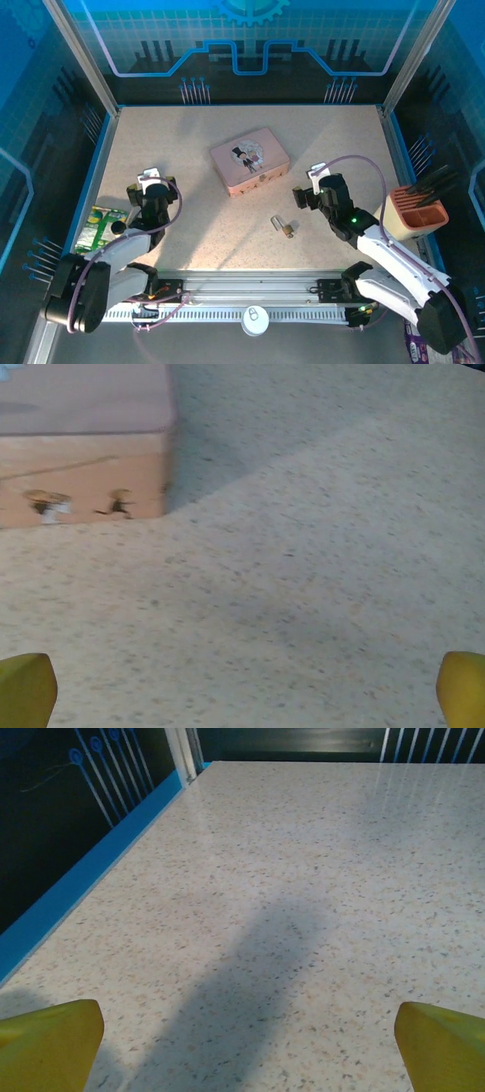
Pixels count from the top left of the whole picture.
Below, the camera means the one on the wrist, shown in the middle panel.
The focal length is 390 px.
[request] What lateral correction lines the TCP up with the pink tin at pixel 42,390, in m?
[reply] Around 0.109 meters left.
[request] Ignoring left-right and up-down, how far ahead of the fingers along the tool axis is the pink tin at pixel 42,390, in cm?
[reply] 15.1 centimeters more.
